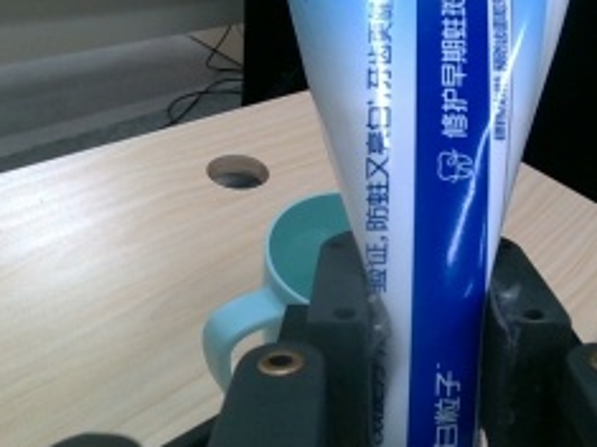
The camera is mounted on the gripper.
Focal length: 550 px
* **real distance the tube at (435, 191) to the spot at (115, 392):** 24.9 centimeters.
* **depth to the spot at (156, 115):** 183.7 centimeters.
* **the spot at (308, 206) rearward offset from the tube at (435, 191):** 18.4 centimeters.
